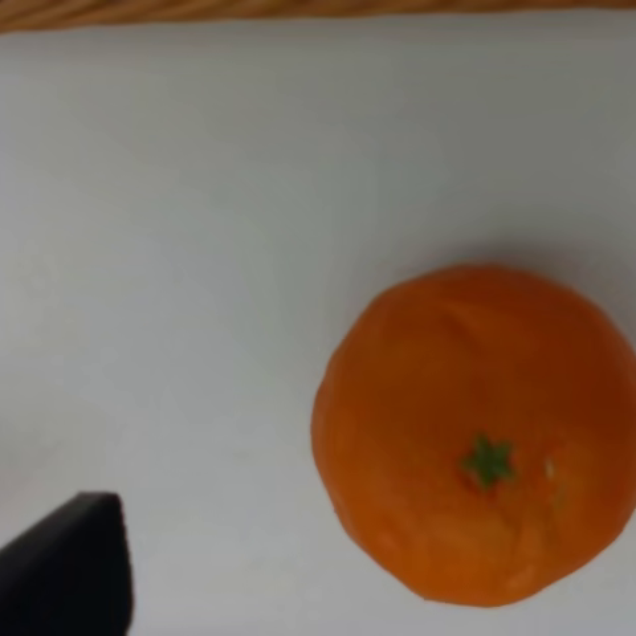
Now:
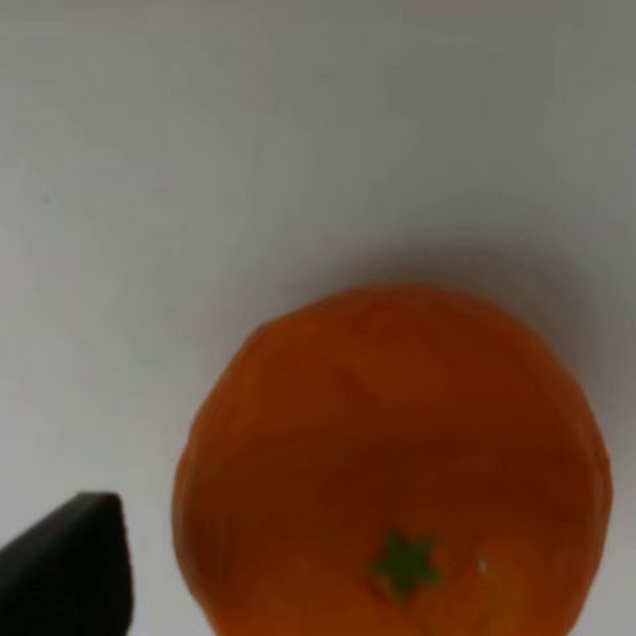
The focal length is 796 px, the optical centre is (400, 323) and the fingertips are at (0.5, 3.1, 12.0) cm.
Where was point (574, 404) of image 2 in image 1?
[627, 357]
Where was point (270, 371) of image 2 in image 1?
[389, 317]
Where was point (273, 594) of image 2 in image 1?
[383, 481]
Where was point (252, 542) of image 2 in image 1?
[369, 440]
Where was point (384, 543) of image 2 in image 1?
[474, 447]
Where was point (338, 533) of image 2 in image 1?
[436, 437]
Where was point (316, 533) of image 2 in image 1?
[419, 436]
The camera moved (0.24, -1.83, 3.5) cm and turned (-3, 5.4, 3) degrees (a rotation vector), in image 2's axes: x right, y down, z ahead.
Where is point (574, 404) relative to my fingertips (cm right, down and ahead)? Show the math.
Match in image 1: (627, 357)
Lens distortion: small
With the camera's turn undone = (627, 357) rotated by (3, -5.4, -3) degrees = (548, 305)
Shift in y = 305 − 404 = -99 px
Pixels from centre = 305 − 323 = -18 px
Depth = (focal length × move down − pixels from centre × move ahead) ÷ shift = (796 × (-1.83) − (-18) × 3.5) ÷ (-99) = (-1456.68 − (-63)) ÷ (-99) = -1393.68 ÷ (-99) = 14.1 cm
Right of the camera = (x − centre x) × depth ÷ focal length = (574 − 400) × 14.1 ÷ 796 = 3.1 cm
Down from the camera = (y − centre y) × depth ÷ focal length = (404 − 323) × 14.1 ÷ 796 = 1.4 cm
From the fingertips = (right, down, depth) − fingertips = (3.1, 1.4, 14.1) − (0.5, 3.1, 12.0) = (2.6, -1.7, 2.1) cm
Is that point where the fingertips would close? no
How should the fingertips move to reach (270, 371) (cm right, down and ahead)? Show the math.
Match in image 1: (389, 317)
Lens distortion: small
With the camera's turn undone = (389, 317) rotated by (3, -5.4, -3) degrees = (312, 278)
Shift in y = 278 − 371 = -93 px
Pixels from centre = 278 − 323 = -45 px
Depth = (focal length × move down − pixels from centre × move ahead) ÷ shift = (796 × (-1.83) − (-45) × 3.5) ÷ (-93) = (-1456.68 − (-157.5)) ÷ (-93) = -1299.18 ÷ (-93) = 14.0 cm
Right of the camera = (x − centre x) × depth ÷ focal length = (270 − 400) × 14.0 ÷ 796 = -2.3 cm
Down from the camera = (y − centre y) × depth ÷ focal length = (371 − 323) × 14.0 ÷ 796 = 0.8 cm
From the fingertips = (right, down, depth) − fingertips = (-2.3, 0.8, 14.0) − (0.5, 3.1, 12.0) = (-2.8, -2.3, 2.0) cm
Is that point where the fingertips would close? no
